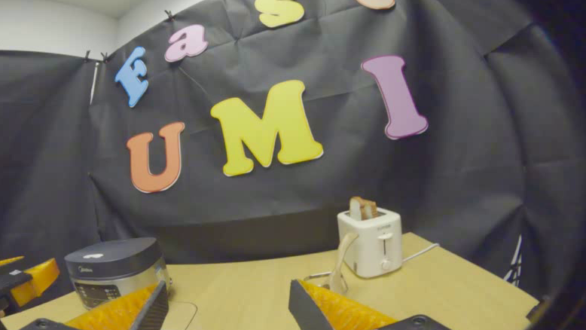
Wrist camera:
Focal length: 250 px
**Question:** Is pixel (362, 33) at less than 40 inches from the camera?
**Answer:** Yes.

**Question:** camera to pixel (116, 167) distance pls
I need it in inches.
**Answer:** 36.4 inches.

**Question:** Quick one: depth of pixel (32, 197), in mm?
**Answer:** 607 millimetres.

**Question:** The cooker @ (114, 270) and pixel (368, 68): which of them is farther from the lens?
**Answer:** Pixel (368, 68).

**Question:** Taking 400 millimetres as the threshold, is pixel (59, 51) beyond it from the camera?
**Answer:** Yes.

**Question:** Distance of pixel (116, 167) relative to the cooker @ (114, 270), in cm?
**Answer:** 76.3 centimetres.

